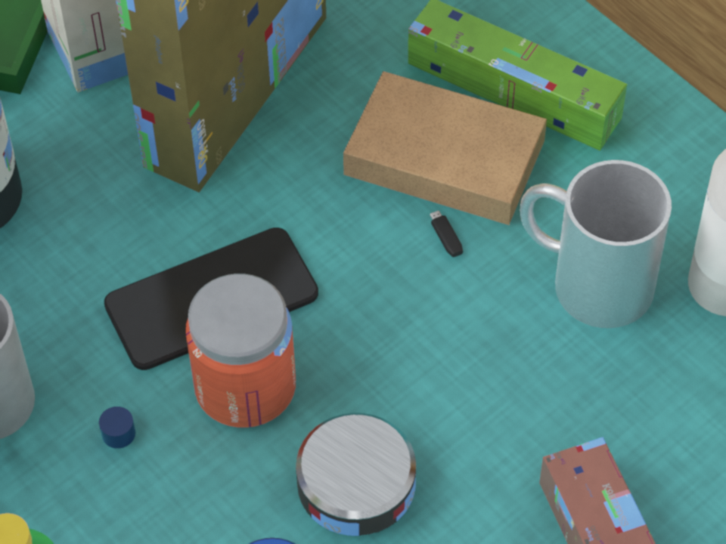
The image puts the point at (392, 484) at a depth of 144 centimetres.
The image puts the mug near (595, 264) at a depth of 148 centimetres.
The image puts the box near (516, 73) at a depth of 163 centimetres.
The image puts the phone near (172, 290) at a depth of 156 centimetres.
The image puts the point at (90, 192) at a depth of 162 centimetres.
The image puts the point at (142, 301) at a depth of 155 centimetres.
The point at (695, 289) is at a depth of 155 centimetres.
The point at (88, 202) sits 162 centimetres from the camera.
